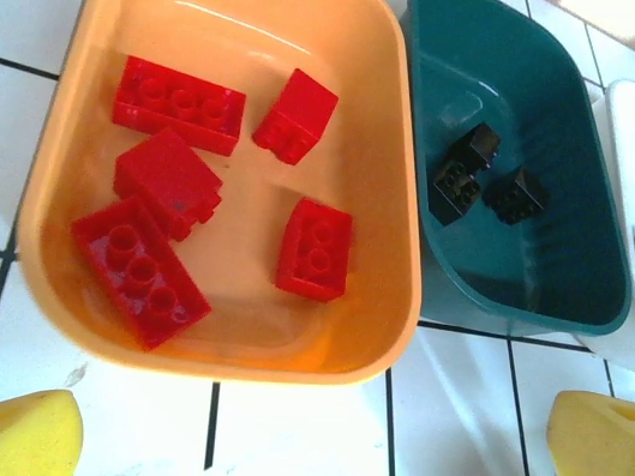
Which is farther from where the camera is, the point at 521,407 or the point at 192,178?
the point at 521,407

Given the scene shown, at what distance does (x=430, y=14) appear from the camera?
35.1 centimetres

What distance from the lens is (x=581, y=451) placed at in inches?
3.35

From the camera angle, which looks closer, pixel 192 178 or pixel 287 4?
pixel 192 178

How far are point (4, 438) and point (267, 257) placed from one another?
19.0 cm

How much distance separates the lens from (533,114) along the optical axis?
390mm

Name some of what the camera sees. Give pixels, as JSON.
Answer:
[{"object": "orange tub", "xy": [225, 365]}]

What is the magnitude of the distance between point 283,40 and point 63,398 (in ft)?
0.925

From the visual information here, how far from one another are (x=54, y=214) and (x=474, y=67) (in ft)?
1.124

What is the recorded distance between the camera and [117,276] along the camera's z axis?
0.202m

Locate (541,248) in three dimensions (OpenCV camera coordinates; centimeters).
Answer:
(16.5, 0.8, 35.3)

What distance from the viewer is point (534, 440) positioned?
0.303 m

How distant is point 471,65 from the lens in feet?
1.288

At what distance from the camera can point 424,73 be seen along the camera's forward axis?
14.99 inches

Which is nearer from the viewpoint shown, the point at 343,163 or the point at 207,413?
the point at 207,413

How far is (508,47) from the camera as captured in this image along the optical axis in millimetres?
377

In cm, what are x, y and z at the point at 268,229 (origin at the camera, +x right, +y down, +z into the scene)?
(-2.8, -0.5, 26.5)

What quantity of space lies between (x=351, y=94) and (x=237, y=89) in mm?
75
